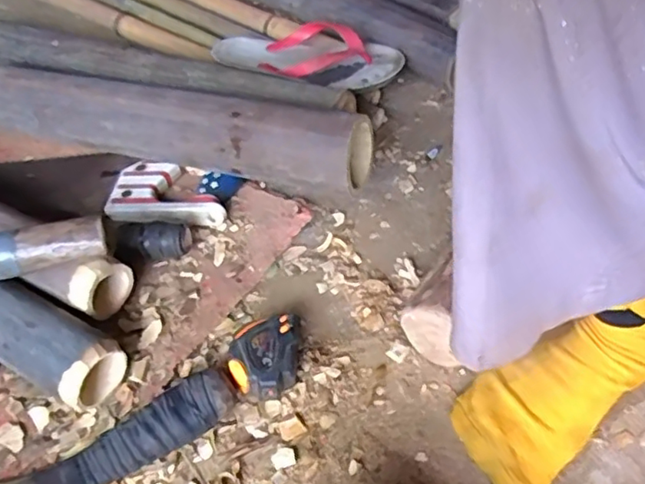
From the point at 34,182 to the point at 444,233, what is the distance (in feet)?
1.459

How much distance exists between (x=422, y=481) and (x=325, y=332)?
152 millimetres

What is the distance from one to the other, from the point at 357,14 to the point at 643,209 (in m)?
0.564

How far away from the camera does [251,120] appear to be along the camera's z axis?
1.856 ft

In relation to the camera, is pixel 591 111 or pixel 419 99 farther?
pixel 419 99

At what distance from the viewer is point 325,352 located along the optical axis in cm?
53.8

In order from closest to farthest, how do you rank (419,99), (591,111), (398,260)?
(591,111) < (398,260) < (419,99)

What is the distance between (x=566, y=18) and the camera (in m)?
0.209

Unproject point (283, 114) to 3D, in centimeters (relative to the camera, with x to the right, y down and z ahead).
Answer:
(-3.6, -11.8, 56.7)

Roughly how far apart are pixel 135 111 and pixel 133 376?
0.850ft

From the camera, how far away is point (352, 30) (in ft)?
2.470

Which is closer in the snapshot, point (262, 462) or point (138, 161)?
point (262, 462)

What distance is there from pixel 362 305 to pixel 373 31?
1.224ft

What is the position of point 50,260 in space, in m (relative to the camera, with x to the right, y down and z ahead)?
(-0.219, 0.015, 0.499)

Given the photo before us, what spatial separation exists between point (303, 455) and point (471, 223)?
0.266 metres

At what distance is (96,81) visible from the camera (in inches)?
25.50

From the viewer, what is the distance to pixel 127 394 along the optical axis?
1.669 ft

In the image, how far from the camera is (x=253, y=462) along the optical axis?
48.0 cm

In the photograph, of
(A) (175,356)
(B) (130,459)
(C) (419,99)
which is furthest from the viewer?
(C) (419,99)

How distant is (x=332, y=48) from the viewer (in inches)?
29.41

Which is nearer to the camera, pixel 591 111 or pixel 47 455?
pixel 591 111

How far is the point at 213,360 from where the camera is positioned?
0.536 metres

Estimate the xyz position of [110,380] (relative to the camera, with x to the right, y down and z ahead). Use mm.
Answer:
(-172, 113, 500)
